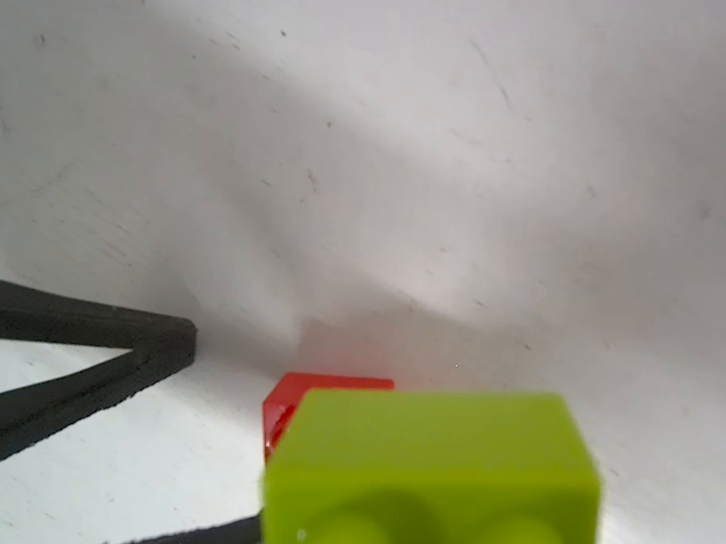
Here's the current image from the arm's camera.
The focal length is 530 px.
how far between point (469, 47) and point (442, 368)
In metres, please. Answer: ~0.073m
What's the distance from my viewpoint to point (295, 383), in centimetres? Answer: ~14.7cm
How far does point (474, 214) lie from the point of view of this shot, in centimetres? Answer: ~13.0cm
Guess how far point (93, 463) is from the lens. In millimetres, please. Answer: ~183mm
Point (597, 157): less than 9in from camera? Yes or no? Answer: yes
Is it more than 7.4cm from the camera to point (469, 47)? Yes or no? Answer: yes
